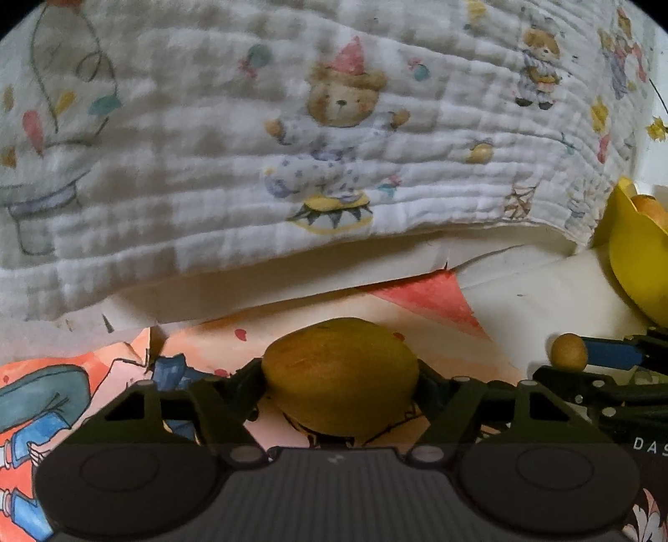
| farther item, the spot at pixel x=497, y=237 vs the spot at pixel x=191, y=250 | the spot at pixel x=497, y=237 |
| dist the spot at pixel x=410, y=146 to the spot at pixel x=497, y=237 | 11.7 centimeters |
| which nearer the spot at pixel x=504, y=220 or the spot at pixel x=410, y=146 | the spot at pixel x=410, y=146 |
| range to the spot at pixel x=581, y=197 | 17.6 centimeters |
| more distant: the spot at pixel x=521, y=396 or the spot at pixel x=503, y=343 | the spot at pixel x=503, y=343 |
